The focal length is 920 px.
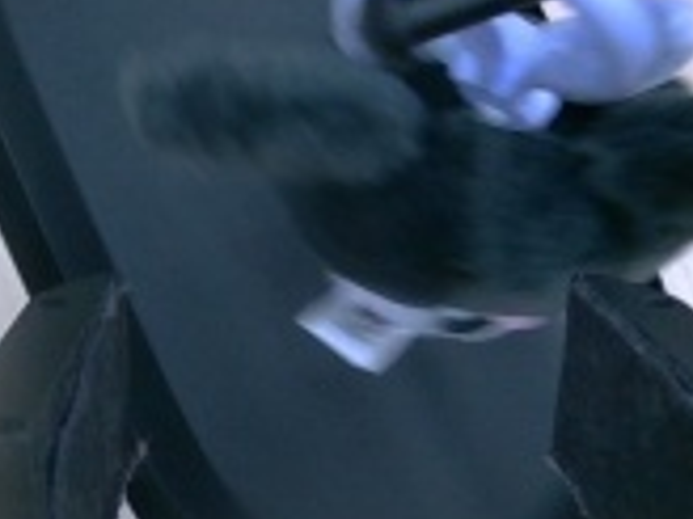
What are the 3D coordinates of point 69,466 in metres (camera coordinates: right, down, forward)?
(-0.023, 0.017, 0.073)

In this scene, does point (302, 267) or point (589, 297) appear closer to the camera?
point (589, 297)

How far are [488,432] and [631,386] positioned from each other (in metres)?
0.186

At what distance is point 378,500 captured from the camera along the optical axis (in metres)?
0.270

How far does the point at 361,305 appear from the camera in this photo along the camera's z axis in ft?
0.882

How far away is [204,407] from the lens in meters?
0.271

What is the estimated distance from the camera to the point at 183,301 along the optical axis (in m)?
0.271

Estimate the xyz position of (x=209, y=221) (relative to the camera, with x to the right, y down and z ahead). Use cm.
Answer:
(-4.1, -1.1, 27.0)

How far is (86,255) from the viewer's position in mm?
271

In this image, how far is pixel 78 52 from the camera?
27.1cm

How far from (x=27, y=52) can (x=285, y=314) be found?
0.363 feet

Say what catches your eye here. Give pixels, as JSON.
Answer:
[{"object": "plush", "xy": [513, 191]}]

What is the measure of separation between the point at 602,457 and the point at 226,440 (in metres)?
0.191

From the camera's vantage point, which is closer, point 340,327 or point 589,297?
point 589,297

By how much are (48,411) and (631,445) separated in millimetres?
53

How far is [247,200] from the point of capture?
27.0cm

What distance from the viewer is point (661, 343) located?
0.085 meters
